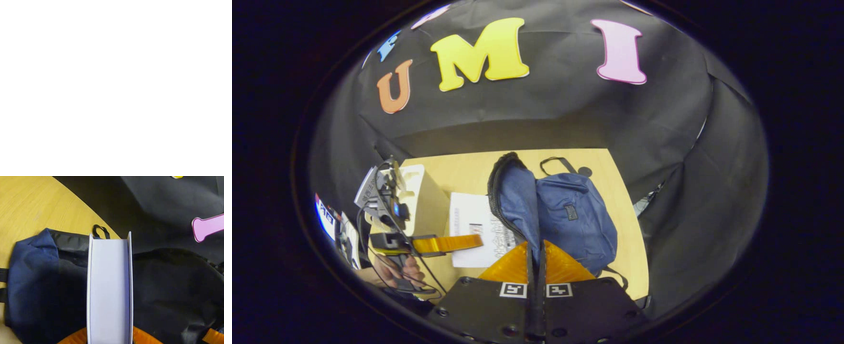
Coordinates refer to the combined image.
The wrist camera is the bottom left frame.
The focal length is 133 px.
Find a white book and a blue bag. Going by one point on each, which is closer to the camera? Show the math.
White book: at (110, 304), depth ≈ 10.1 cm
Blue bag: at (35, 287), depth ≈ 19.7 cm
Compare the depths: 10.1 < 19.7
Closer to the camera: white book
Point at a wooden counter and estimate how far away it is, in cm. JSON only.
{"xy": [14, 204], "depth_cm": 19.1}
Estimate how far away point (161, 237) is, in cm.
57.9
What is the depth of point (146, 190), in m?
0.34
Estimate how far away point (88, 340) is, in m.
0.09
